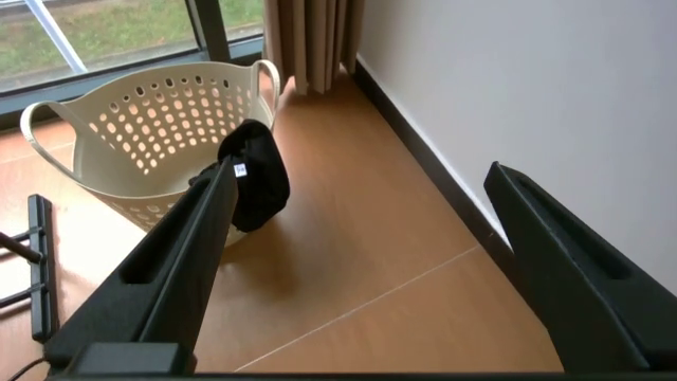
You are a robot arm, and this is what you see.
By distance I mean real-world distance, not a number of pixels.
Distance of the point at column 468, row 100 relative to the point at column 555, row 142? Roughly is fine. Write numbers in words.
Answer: two hundred one millimetres
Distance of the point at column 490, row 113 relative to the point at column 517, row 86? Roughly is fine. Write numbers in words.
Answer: eighty-two millimetres
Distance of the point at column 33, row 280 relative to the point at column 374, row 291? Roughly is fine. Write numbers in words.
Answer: seven hundred fifty-nine millimetres
